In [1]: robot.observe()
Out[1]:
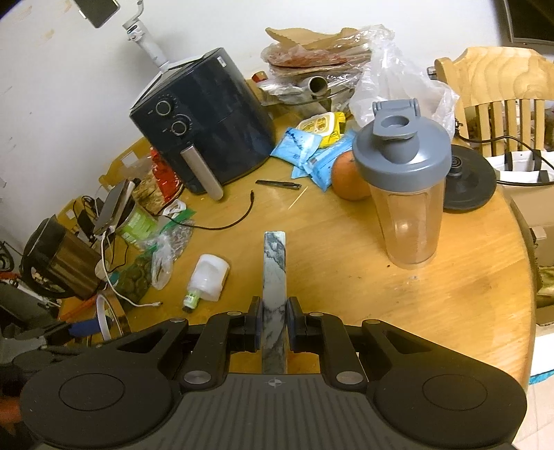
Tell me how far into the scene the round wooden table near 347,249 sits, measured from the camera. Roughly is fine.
Approx. 362 mm.

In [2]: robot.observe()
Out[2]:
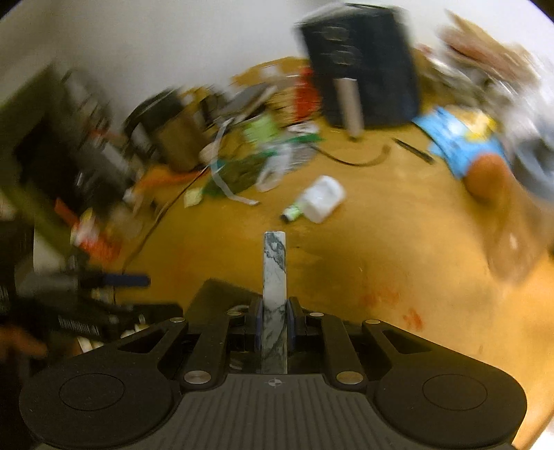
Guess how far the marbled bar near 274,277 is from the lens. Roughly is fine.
Approx. 128 mm.

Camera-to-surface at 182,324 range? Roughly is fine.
Approx. 86 mm.

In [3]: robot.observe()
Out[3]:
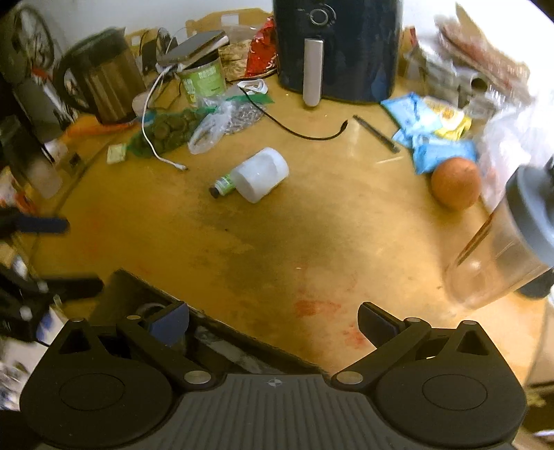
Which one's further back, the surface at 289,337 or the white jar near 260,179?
The white jar near 260,179.

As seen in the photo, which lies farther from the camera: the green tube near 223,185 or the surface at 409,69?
The surface at 409,69.

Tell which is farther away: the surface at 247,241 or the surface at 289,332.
The surface at 247,241.

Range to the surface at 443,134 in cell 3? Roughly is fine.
Approx. 363 mm.

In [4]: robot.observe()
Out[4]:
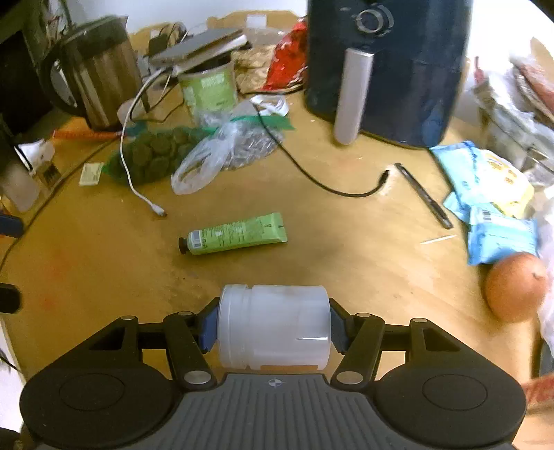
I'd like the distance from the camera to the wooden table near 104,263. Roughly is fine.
Approx. 271 mm.

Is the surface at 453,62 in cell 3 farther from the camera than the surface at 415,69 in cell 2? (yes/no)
No.

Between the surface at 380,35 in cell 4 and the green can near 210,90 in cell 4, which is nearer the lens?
The surface at 380,35 in cell 4.

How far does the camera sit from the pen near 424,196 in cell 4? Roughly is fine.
Approx. 293 mm.

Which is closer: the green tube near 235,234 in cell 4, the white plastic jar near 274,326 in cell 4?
The white plastic jar.

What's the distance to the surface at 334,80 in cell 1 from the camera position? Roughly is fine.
Approx. 404 mm.

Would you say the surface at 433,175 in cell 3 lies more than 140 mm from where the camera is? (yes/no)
Yes.

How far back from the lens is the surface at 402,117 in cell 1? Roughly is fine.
Approx. 164 mm.

